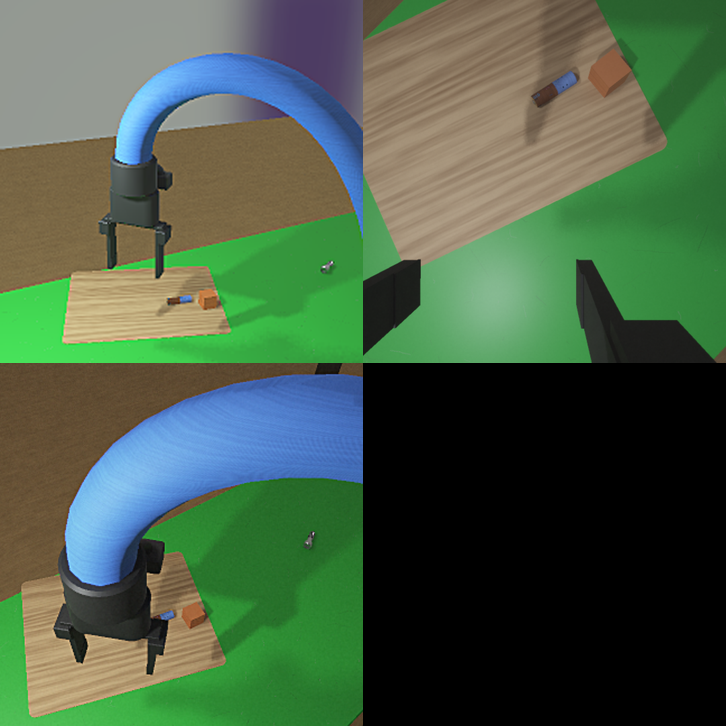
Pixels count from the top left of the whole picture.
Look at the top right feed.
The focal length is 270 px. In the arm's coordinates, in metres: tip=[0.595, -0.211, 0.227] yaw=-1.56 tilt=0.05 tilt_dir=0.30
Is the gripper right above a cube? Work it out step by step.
Cube: pixel (609, 73)
Spot straight below the gripper: (528, 236)
Gap right in the picture ≈ 0.084 m
Gap up in the picture ≈ 0.164 m
Picture right, in the arm's axes = (cos(yaw), sin(yaw)) = (cos(-1.56), sin(-1.56)) = (0.011, -1.000)
Picture up, in the arm's axes = (-sin(yaw), cos(yaw)) = (1.000, 0.011)
Move = gap right × picture right + gap up × picture up = 0.084 × (0.011, -1.000) + 0.164 × (1.000, 0.011) = (0.165, -0.082) m
Goal = tip + move = (0.595, -0.211) + (0.165, -0.082) = (0.760, -0.293) m
Length of the move = √(0.165² + (-0.082)²) = 0.184 m
Lined up (within 0.02 m)? 0.184 ≥ 0.02, so no
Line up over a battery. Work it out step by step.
Battery: pixel (554, 88)
Spot straight below the gripper: (528, 236)
Gap right in the picture ≈ 0.029 m
Gap up in the picture ≈ 0.155 m
Picture right, in the arm's axes = (cos(yaw), sin(yaw)) = (cos(-1.56), sin(-1.56)) = (0.011, -1.000)
Picture up, in the arm's axes = (-sin(yaw), cos(yaw)) = (1.000, 0.011)
Move = gap right × picture right + gap up × picture up = 0.029 × (0.011, -1.000) + 0.155 × (1.000, 0.011) = (0.155, -0.027) m
Goal = tip + move = (0.595, -0.211) + (0.155, -0.027) = (0.750, -0.238) m
Length of the move = √(0.155² + (-0.027)²) = 0.157 m
Lined up before moving (within 0.02 m)? 0.157 ≥ 0.02, so no
